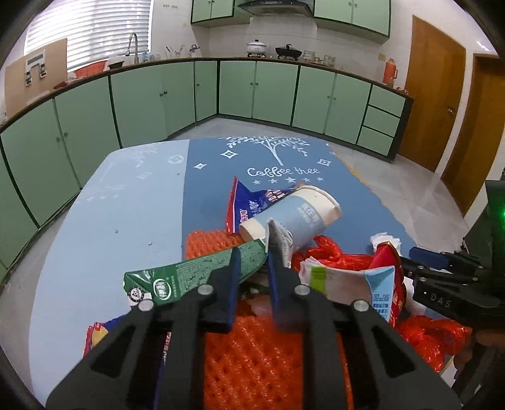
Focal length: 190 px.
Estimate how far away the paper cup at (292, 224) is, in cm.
16.0
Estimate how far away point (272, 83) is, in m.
1.73
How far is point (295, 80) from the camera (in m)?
1.62
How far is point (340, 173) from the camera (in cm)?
34.4
